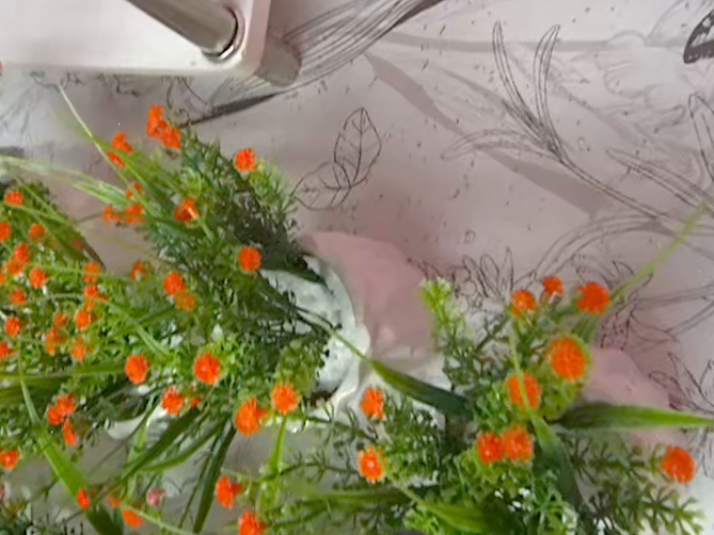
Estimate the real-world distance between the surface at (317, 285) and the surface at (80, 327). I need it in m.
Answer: 0.108 metres.
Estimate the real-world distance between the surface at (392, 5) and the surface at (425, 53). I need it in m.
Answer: 0.035 metres.
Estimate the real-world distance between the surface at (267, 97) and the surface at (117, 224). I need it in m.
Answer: 0.180 metres.
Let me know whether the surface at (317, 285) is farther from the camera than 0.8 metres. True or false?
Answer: False.
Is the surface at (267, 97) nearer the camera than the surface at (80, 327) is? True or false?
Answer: False.
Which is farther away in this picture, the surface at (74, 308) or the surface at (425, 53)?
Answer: The surface at (425, 53).
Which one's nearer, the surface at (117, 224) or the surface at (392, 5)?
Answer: The surface at (117, 224).
